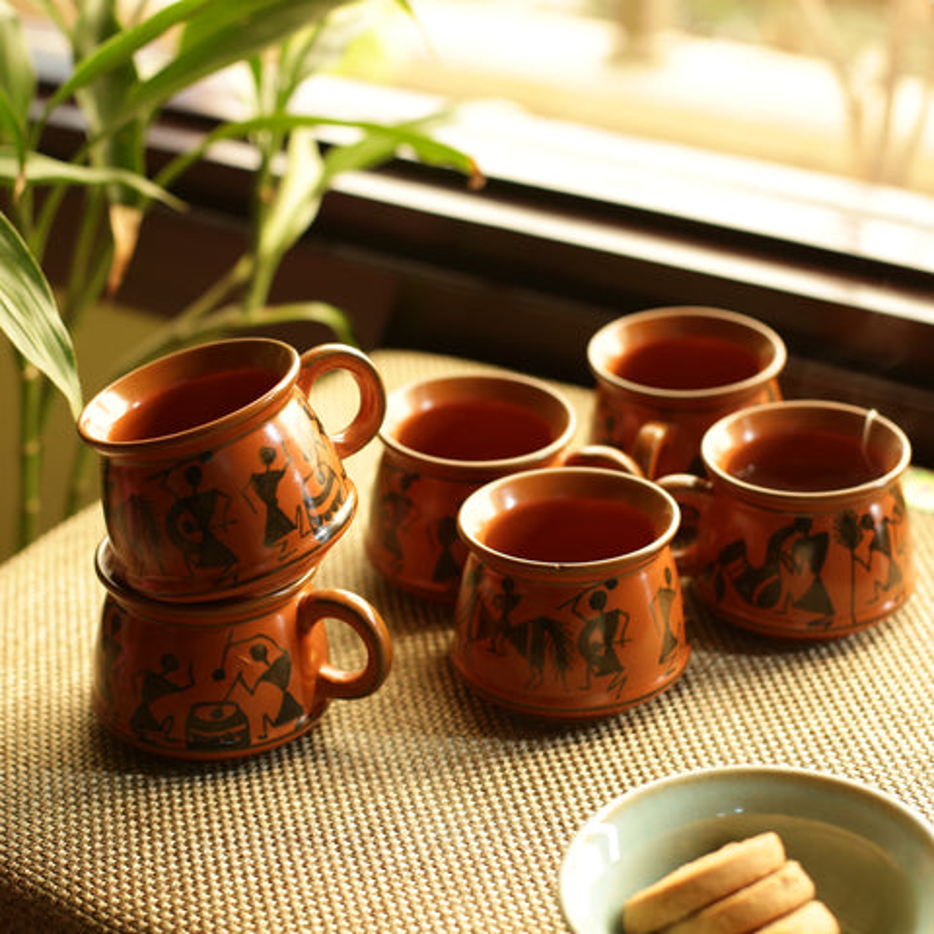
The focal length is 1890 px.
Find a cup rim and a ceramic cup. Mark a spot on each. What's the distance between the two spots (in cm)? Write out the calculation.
Cup rim: at (181, 364), depth ≈ 64.4 cm
Ceramic cup: at (226, 464), depth ≈ 59.4 cm
Offset across the image ≈ 4.0 cm
Depth offset = 64.4 − 59.4 = 5.0 cm
Distance = √(offset across the image² + depth offset²) = √(4.0² + 5.0²) = 6.4 cm
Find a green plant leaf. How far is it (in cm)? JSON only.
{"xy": [337, 156], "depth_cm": 84.1}
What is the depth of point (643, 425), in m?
0.71
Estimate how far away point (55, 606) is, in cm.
72.4
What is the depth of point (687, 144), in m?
1.00
